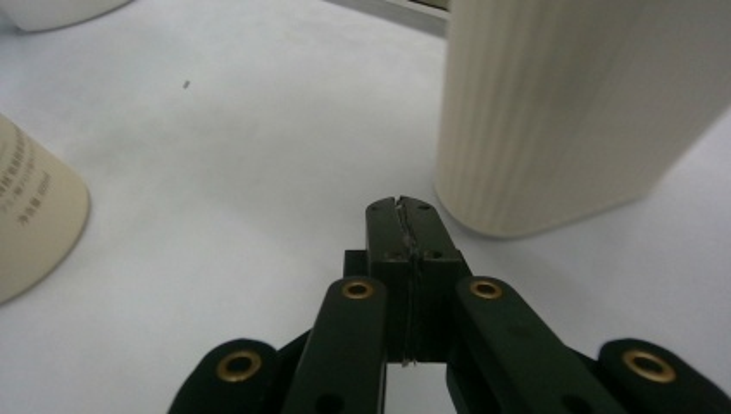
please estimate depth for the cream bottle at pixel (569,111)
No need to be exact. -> 10 cm.
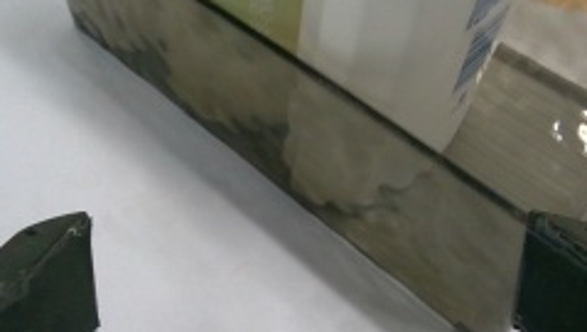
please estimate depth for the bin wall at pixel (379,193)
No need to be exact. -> 18 cm.
